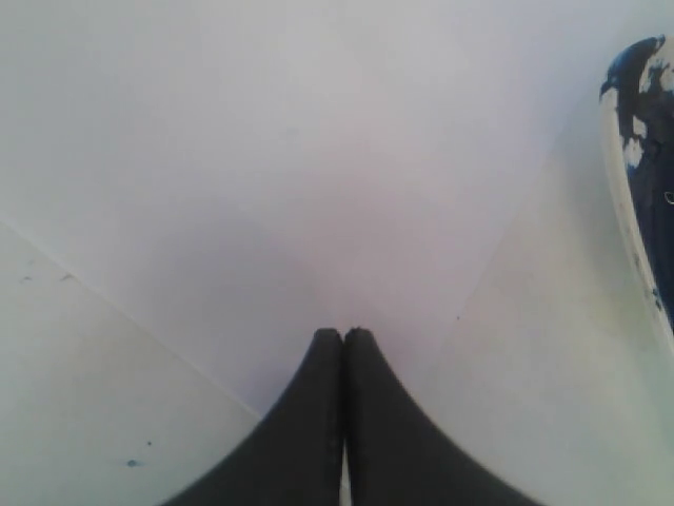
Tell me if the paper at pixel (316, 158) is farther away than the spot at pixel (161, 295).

yes

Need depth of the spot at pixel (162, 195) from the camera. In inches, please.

5.1 inches

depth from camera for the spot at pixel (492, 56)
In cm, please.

17.8 centimeters

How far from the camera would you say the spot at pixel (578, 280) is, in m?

0.160 meters

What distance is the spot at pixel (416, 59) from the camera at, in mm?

168 millimeters

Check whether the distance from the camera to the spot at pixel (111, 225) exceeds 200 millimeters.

no

